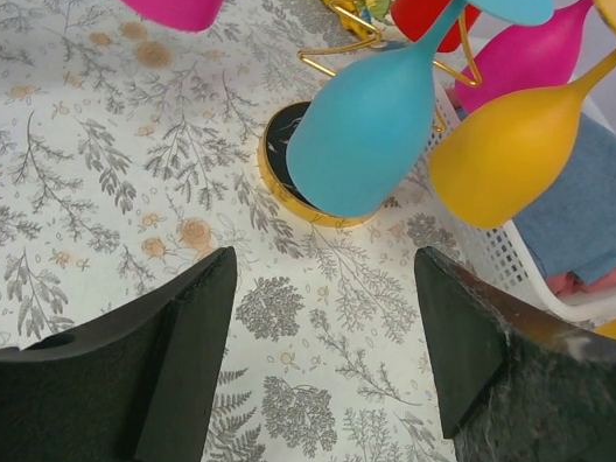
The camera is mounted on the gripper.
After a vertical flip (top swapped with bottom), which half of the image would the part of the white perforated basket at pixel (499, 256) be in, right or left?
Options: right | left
right
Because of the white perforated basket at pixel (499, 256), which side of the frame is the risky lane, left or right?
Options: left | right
right
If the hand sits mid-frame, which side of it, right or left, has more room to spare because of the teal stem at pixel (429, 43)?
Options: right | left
left
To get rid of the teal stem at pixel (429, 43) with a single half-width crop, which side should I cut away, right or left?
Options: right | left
right
